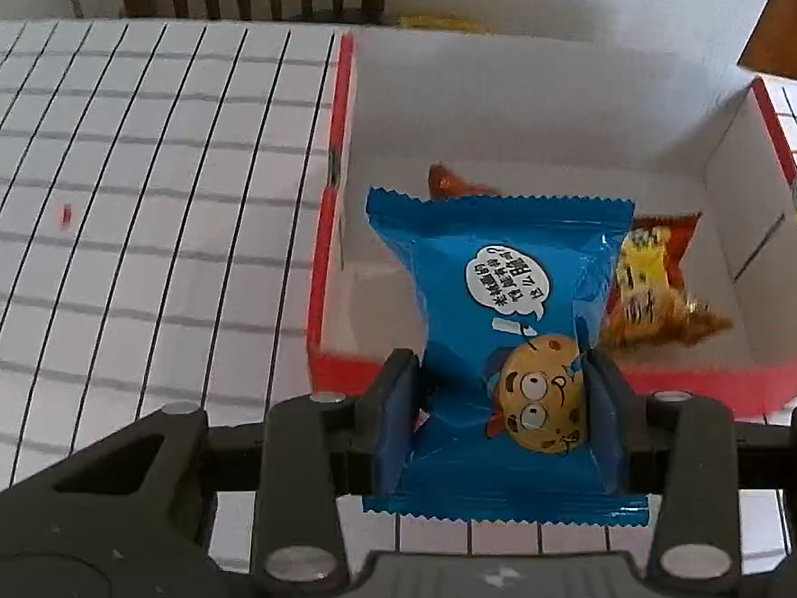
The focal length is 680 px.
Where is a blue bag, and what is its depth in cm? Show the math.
Pixel: (513, 276)
Edges: (507, 197), (507, 519)
Apparent span = 519 - 197 = 322 px
Real span ~ 7.1 cm
Depth = focal length * real span / apparent span = 680 * 7.1 / 322 = 15.0 cm
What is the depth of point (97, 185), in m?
0.420
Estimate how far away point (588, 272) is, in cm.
14.4
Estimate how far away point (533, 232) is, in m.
0.147
